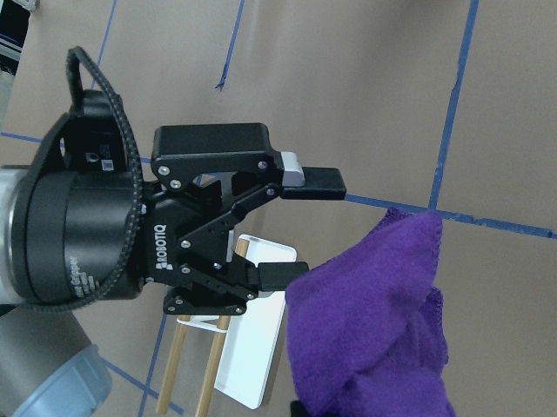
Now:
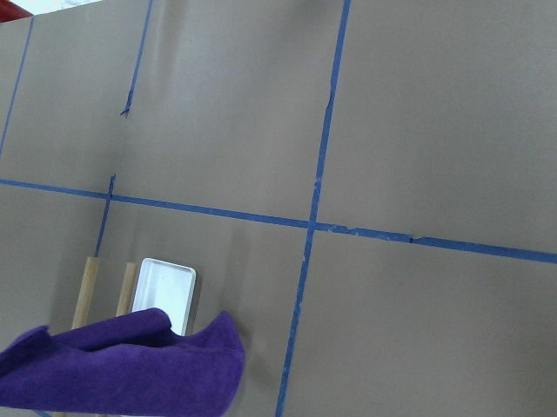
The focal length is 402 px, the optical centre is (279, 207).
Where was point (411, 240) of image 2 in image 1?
[549, 234]
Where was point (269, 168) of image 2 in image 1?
[383, 151]
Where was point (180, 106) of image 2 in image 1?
[282, 82]
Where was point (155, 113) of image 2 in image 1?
[253, 88]
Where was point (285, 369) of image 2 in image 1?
hidden
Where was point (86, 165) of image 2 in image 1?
hidden
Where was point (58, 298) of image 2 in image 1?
hidden
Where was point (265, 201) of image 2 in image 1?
[378, 185]
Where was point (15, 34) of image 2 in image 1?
[97, 1]
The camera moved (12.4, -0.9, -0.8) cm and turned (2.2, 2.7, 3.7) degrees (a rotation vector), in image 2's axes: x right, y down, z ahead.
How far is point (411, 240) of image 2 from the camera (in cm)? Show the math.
In image 1: (549, 234)
Lens distortion: small
Corrected for the turn = (549, 234) rotated by (-2.2, -2.7, -3.7) degrees = (525, 232)
Disparity in x = 525 - 411 = 114 px
Pixels from centre = 525 - 279 = 246 px
Depth = (focal length * move right - pixels from centre * move ahead) / disparity = (402 * 12.4 - 246 * (-0.8)) / 114 = (4984.8 - (-196.8)) / 114 = 5181.6 / 114 = 45.5 cm
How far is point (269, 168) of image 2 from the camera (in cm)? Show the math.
In image 1: (383, 151)
Lens distortion: small
Corrected for the turn = (383, 151) rotated by (-2.2, -2.7, -3.7) degrees = (359, 161)
Disparity in x = 359 - 269 = 90 px
Pixels from centre = 359 - 279 = 80 px
Depth = (focal length * move right - pixels from centre * move ahead) / disparity = (402 * 12.4 - 80 * (-0.8)) / 90 = (4984.8 - (-64)) / 90 = 5048.8 / 90 = 56.1 cm
